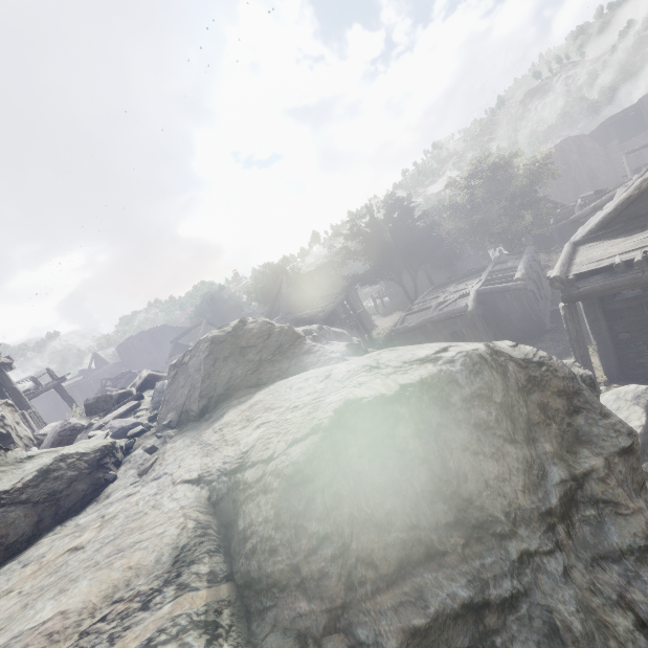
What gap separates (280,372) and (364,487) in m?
1.51

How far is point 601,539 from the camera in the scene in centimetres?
157

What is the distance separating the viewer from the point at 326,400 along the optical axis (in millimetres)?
1692

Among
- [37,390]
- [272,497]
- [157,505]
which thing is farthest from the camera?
[37,390]

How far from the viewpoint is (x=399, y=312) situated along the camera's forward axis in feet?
132

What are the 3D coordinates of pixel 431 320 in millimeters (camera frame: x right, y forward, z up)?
(5860, 18301, 162)

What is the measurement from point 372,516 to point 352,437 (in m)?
0.31

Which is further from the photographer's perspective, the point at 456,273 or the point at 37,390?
the point at 456,273

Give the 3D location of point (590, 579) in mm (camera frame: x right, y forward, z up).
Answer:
(1124, 1426, -1077)

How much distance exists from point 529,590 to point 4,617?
1972mm

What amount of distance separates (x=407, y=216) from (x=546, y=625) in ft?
118

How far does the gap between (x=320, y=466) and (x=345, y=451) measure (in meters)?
0.12

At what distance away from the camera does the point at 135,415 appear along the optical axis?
3958 millimetres

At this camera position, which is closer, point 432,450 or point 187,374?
point 432,450

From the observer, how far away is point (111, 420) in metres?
3.56

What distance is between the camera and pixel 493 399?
1815 mm

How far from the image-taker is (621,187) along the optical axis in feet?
54.6

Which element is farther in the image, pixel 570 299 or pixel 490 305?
pixel 490 305

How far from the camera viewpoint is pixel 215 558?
1.23 meters

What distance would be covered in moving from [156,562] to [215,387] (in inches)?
61.9

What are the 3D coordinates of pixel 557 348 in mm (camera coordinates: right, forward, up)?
(10773, 15575, -1120)

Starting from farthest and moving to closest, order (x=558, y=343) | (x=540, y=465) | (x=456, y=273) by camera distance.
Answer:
1. (x=456, y=273)
2. (x=558, y=343)
3. (x=540, y=465)

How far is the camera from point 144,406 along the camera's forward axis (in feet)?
13.5
